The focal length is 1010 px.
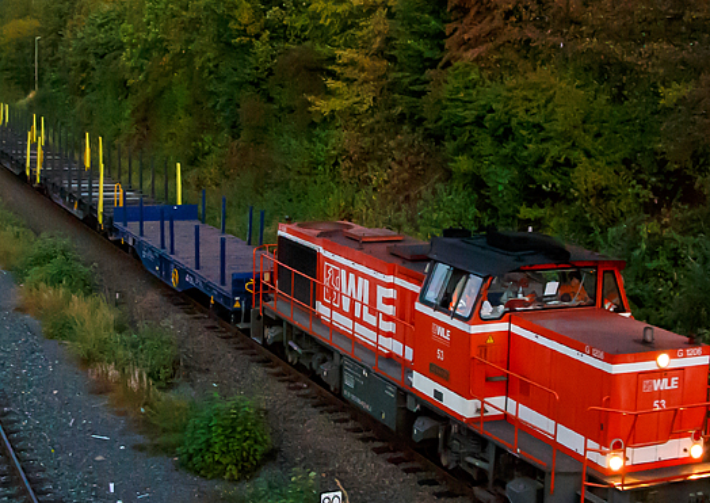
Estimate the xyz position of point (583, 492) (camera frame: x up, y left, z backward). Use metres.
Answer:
(-2.30, -2.18, -9.69)

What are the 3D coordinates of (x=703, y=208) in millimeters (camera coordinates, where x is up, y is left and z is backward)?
(703, -5623, -16277)

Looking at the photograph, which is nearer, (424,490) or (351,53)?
(424,490)

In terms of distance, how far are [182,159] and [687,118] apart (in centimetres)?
2888

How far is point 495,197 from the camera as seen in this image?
21234 mm

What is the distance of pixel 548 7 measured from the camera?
20.6 metres

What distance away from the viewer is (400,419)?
13.0 m

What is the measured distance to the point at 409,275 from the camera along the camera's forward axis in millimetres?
12771

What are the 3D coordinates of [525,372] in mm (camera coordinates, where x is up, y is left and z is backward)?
(-1300, -1839, -10950)

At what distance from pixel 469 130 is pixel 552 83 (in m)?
3.23

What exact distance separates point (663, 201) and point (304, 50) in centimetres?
1617

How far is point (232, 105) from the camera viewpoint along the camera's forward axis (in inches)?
1479

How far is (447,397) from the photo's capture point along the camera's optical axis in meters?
11.7

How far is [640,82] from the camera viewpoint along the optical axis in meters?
18.5

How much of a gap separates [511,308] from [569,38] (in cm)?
1026

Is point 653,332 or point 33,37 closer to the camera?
point 653,332

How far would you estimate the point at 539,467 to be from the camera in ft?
34.0

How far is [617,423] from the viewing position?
9.81 metres

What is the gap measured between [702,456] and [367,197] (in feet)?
56.5

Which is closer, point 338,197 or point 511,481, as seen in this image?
point 511,481

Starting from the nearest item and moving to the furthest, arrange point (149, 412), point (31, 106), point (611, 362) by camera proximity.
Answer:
point (611, 362) → point (149, 412) → point (31, 106)

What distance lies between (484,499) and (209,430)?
389cm

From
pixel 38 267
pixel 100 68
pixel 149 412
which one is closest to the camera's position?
pixel 149 412
